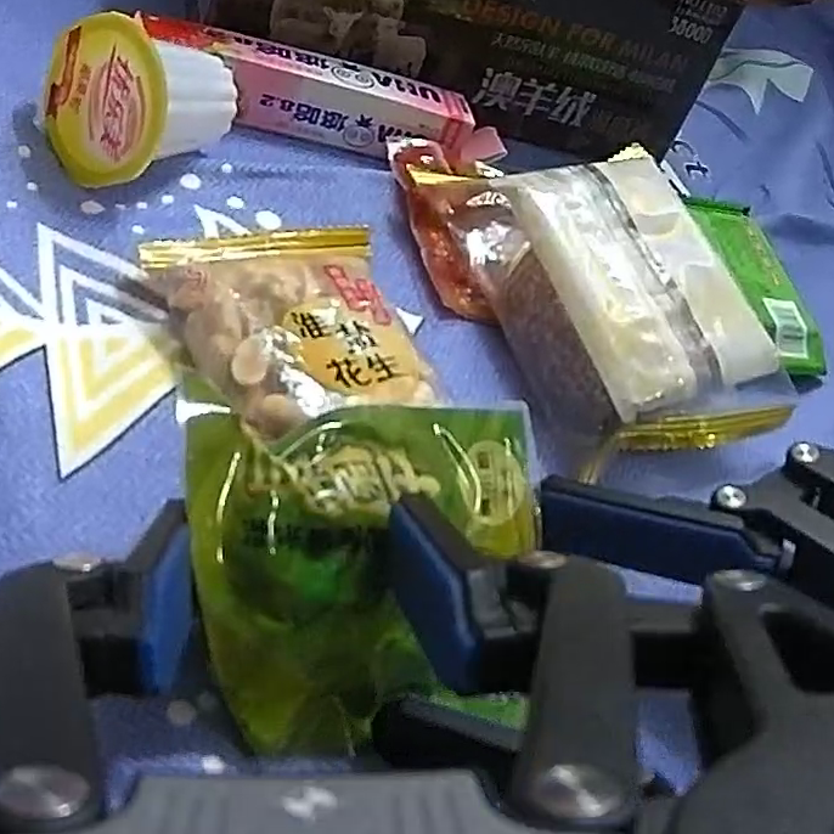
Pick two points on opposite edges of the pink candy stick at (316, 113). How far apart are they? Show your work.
Actual size: about 2.8 cm
Opposite edges: (309, 143), (330, 60)
Size in the image = sqrt((330 - 309)^2 + (143 - 60)^2) = 86 px
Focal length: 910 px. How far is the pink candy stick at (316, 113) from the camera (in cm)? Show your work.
Depth = focal length * actual size / size in the image = 910 * 2.8 / 86 = 29.6 cm
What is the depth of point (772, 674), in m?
0.070
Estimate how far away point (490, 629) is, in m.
0.097
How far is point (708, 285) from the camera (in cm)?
24.3
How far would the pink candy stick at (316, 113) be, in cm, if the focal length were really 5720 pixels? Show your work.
Depth = focal length * actual size / size in the image = 5720 * 2.8 / 86 = 186.2 cm
